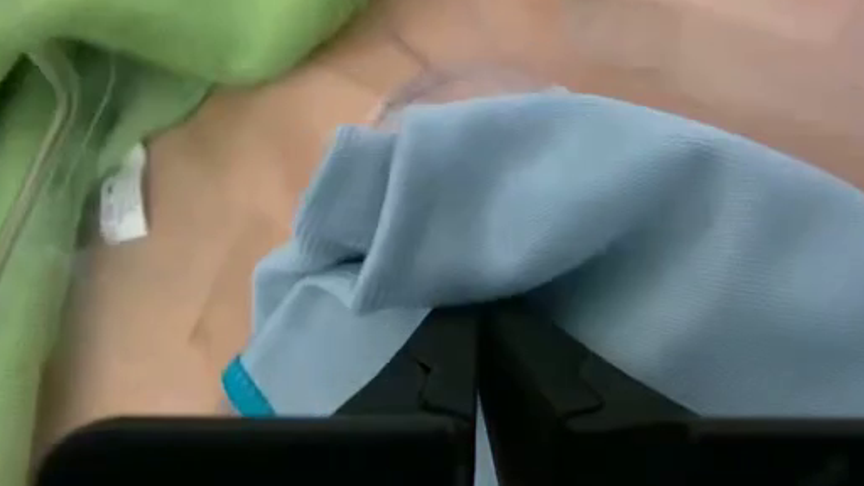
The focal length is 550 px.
farther target (the light blue towel, the white tag): The white tag
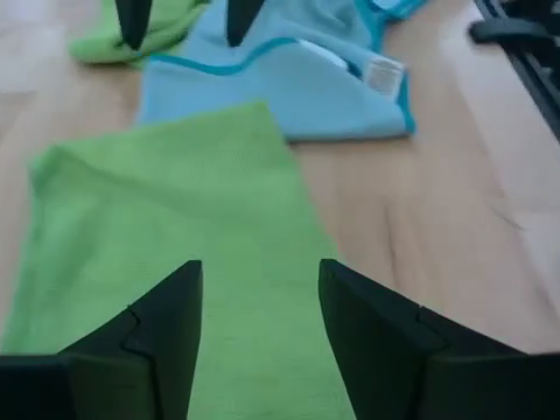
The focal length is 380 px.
farther target (the teal hem seen at [218, 70], the green cloth seen at [163, 194]): The teal hem
